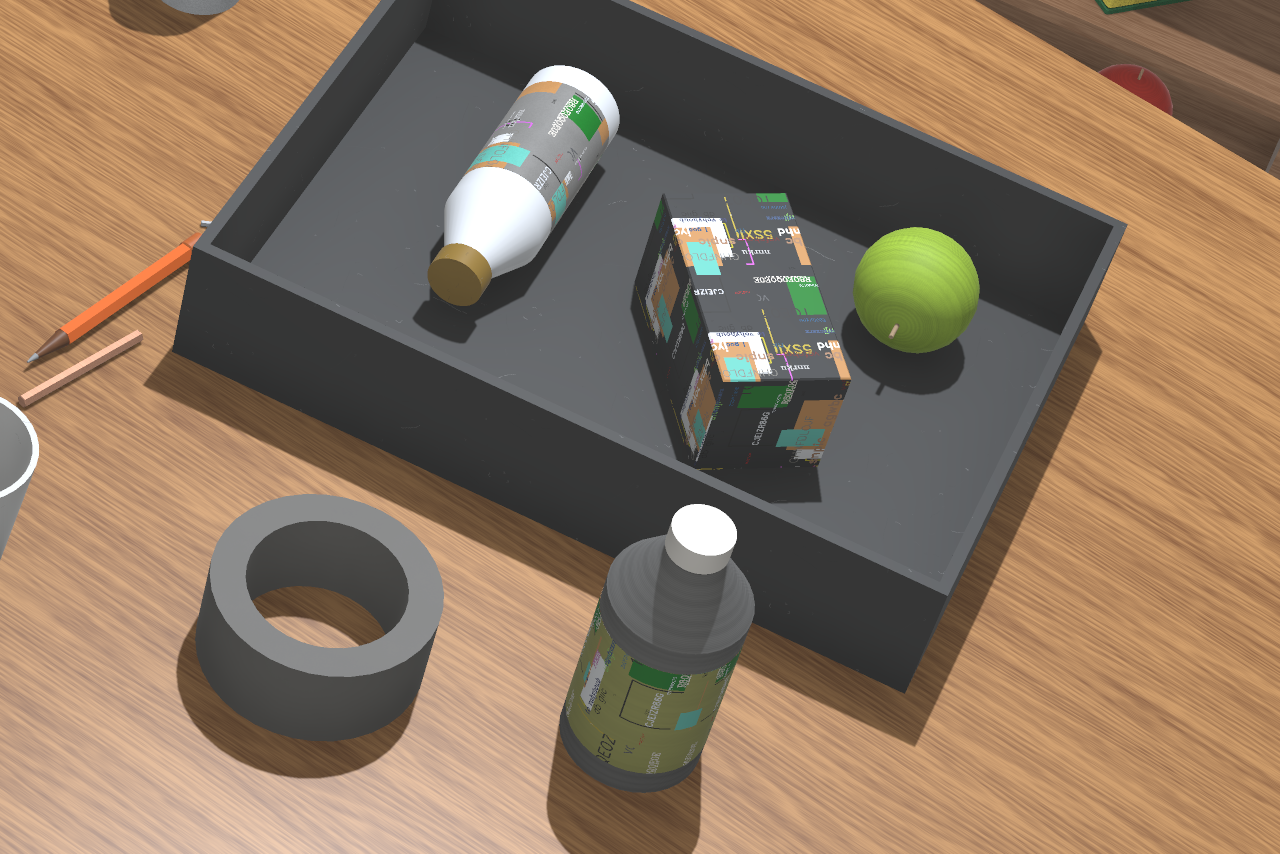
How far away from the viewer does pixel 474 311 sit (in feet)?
6.540

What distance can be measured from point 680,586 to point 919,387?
33.8cm

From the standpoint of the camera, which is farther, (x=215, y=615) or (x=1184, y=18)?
(x=1184, y=18)

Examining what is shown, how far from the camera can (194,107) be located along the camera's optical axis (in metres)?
2.053

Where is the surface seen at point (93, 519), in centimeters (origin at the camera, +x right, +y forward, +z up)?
(-26.0, 184.8, -4.4)

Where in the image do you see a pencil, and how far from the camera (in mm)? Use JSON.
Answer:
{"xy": [118, 298], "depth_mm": 1934}

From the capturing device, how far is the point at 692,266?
1.954m

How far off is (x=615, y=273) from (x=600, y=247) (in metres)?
0.019

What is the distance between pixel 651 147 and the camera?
6.914 ft

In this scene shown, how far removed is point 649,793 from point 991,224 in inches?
16.57

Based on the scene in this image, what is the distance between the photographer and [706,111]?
2094mm

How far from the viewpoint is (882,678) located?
1.887 meters

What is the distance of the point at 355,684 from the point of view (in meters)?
1.762

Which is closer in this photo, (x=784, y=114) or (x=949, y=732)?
(x=949, y=732)

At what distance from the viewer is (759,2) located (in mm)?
2215

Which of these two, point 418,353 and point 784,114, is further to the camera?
point 784,114

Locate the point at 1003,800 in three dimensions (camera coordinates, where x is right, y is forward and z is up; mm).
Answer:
(174, 1857, -178)

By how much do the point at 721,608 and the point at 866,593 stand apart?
0.136 meters
